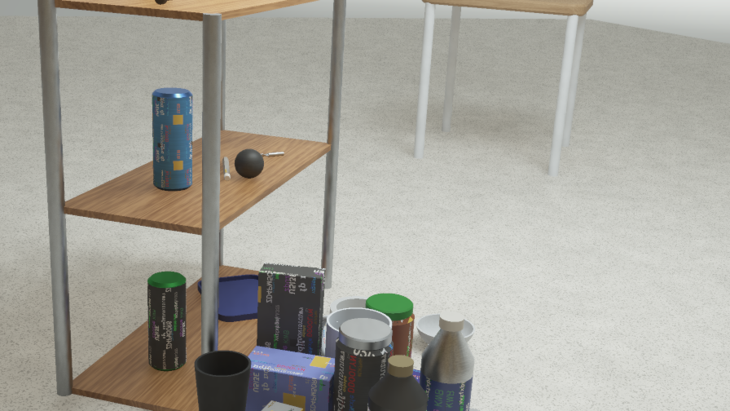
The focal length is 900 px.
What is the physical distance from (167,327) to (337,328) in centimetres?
23.8

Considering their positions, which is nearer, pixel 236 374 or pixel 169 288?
pixel 236 374

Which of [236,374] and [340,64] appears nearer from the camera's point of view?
[236,374]

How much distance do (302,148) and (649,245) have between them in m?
0.869

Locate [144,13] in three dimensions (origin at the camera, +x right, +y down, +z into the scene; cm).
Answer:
(-25.3, -22.0, 102.8)

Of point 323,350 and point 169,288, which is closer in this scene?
point 169,288

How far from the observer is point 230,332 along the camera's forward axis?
139.7cm

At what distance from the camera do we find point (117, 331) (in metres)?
1.397

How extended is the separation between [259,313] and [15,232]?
0.794m

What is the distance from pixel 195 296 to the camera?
151.9 cm

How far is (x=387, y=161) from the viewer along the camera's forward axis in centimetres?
248.6

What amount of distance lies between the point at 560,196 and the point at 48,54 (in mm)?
1482

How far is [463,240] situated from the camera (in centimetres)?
189.6

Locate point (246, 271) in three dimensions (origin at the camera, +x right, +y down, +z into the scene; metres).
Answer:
(-0.217, 0.121, 1.636)

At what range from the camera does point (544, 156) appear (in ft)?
8.723

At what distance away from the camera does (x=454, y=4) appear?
238.9cm

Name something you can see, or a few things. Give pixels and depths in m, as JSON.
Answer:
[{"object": "can", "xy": [172, 139], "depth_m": 1.195}, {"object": "box", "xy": [290, 380], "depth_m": 1.149}, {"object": "jar", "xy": [359, 361], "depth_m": 1.106}]

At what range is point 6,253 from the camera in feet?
5.506
